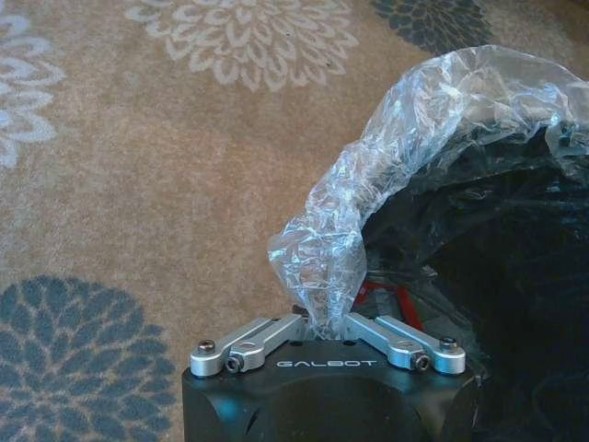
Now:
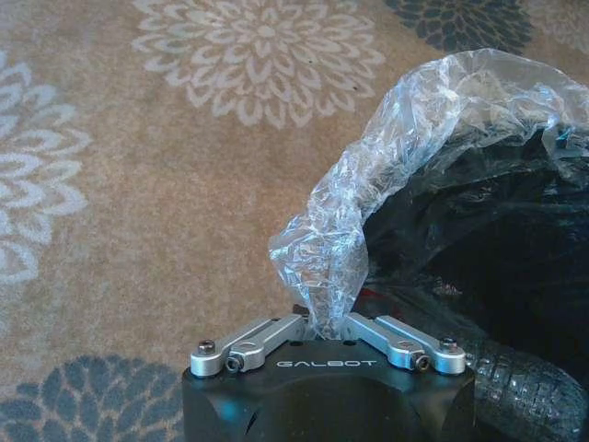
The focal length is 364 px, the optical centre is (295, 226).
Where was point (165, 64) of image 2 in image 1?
[145, 15]
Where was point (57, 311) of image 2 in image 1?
[17, 232]
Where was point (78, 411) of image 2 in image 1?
[33, 325]
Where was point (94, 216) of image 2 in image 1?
[62, 148]
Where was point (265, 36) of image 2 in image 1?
[247, 5]
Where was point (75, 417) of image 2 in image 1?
[29, 331]
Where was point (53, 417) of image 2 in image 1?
[7, 329]
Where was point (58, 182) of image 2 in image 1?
[27, 111]
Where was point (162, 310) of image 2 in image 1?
[125, 241]
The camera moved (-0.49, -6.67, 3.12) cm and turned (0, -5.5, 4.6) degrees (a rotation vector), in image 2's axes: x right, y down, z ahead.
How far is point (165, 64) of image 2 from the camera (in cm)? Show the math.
Match in image 1: (145, 15)
Lens distortion: small
With the camera's turn undone = (145, 15) rotated by (0, 5.5, -4.6) degrees = (169, 33)
Disparity in y = 33 - 64 = -31 px
Pixels from centre = 33 - 226 = -193 px
Depth = (focal length * move down - pixels from centre * move ahead) / disparity = (364 * (-6.67) - (-193) * 3.12) / (-31) = (-2427.88 - (-602.16)) / (-31) = -1825.72 / (-31) = 58.9 cm
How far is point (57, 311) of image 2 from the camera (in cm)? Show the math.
Match in image 1: (17, 232)
Lens distortion: small
With the camera's turn undone = (17, 232) rotated by (0, 5.5, -4.6) degrees = (70, 251)
Disparity in y = 251 - 311 = -60 px
Pixels from centre = 251 - 226 = 25 px
Depth = (focal length * move down - pixels from centre * move ahead) / disparity = (364 * (-6.67) - 25 * 3.12) / (-60) = (-2427.88 - 78) / (-60) = -2505.88 / (-60) = 41.8 cm
